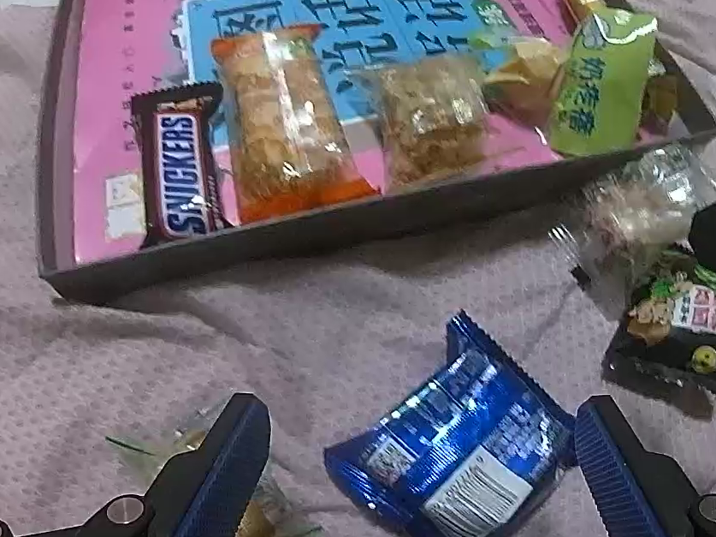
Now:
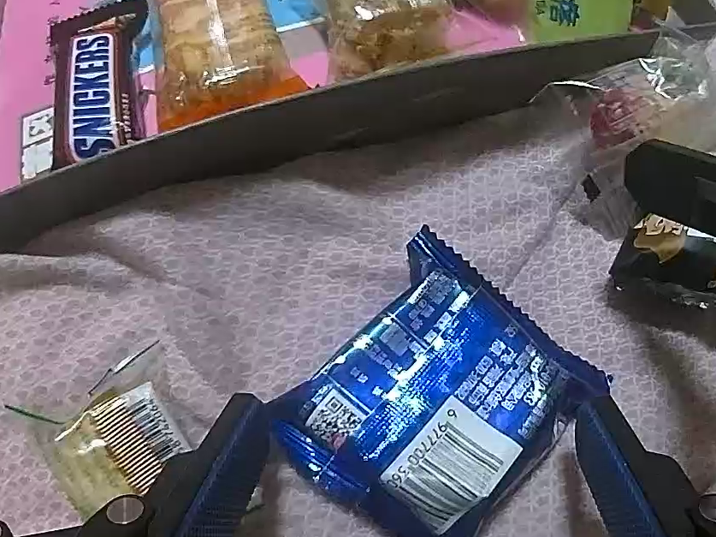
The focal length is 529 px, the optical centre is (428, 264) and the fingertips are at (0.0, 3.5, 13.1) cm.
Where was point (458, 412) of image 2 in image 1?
[484, 458]
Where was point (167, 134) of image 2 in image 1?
[256, 226]
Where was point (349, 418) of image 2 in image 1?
[402, 460]
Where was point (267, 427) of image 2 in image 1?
[327, 461]
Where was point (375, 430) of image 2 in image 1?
[421, 470]
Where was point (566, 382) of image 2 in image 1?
[568, 438]
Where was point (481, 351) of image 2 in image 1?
[503, 412]
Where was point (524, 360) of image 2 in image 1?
[536, 420]
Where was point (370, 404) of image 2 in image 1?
[418, 450]
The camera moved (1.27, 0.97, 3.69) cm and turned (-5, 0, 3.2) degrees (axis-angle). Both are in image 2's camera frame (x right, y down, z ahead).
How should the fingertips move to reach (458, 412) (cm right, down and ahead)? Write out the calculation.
Match in image 1: (484, 458)
Lens distortion: small
Without the rotation = (484, 458) rotated by (5, 0, -3.2) degrees = (492, 404)
Disparity in x = 492 − 458 = 34 px
Pixels from centre = 492 − 428 = 64 px
Depth = (focal length × move right − pixels from centre × move ahead) ÷ disparity = (529 × 1.27 − 64 × 3.69) ÷ 34 = (671.83 − 236.16) ÷ 34 = 435.67 ÷ 34 = 12.8 cm
Right of the camera = (x − centre x) × depth ÷ focal length = (458 − 428) × 12.8 ÷ 529 = 0.7 cm
Down from the camera = (y − centre y) × depth ÷ focal length = (412 − 264) × 12.8 ÷ 529 = 3.6 cm
From the fingertips = (right, down, depth) − fingertips = (0.7, 3.6, 12.8) − (0.0, 3.5, 13.1) = (0.7, 0.1, -0.3) cm
Between the fingers? yes
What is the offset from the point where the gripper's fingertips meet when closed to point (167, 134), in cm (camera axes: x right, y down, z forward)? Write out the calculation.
Match in image 1: (256, 226)
Lens distortion: too large to triangulate
Depth by eye ≈ 12.0 cm
Right of the camera ≈ -6.6 cm
Down from the camera ≈ -3.3 cm
From the fingertips = (right, down, depth) − fingertips = (-6.6, -3.3, 12.0) − (0.0, 3.5, 13.1) = (-6.6, -6.8, -1.1) cm
Between the fingers? no
